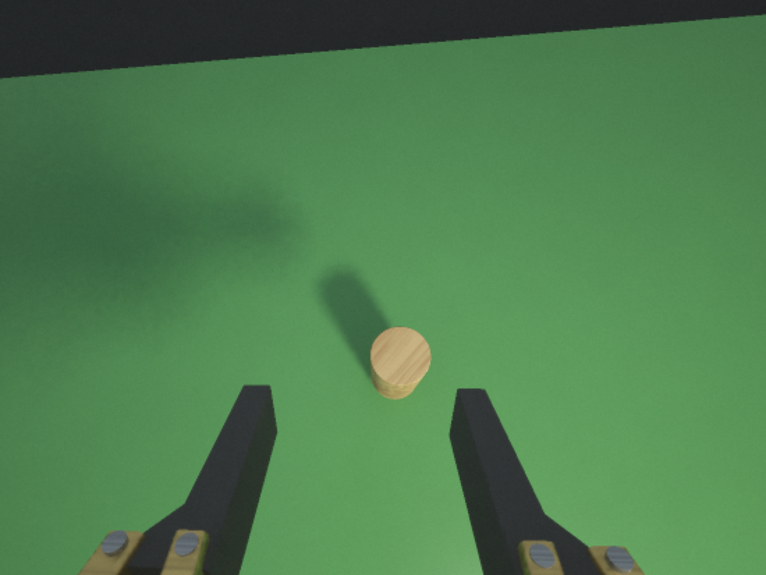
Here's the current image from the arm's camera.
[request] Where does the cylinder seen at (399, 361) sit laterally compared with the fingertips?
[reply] 2.1cm to the right.
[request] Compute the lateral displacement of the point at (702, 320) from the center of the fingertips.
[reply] 26.2cm to the right.
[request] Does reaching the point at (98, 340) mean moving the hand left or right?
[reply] Left.
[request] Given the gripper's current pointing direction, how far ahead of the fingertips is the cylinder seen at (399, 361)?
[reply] About 8.4cm.
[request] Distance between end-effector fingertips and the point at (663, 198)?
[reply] About 35.9cm.
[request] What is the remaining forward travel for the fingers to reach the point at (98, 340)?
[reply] About 15.8cm.
